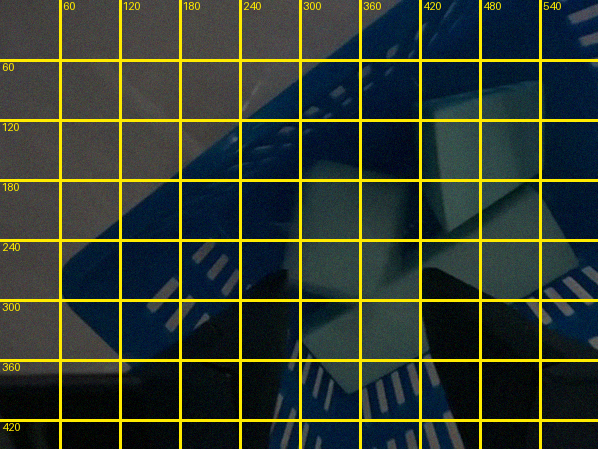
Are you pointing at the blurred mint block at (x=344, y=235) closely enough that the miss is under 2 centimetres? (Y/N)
Y
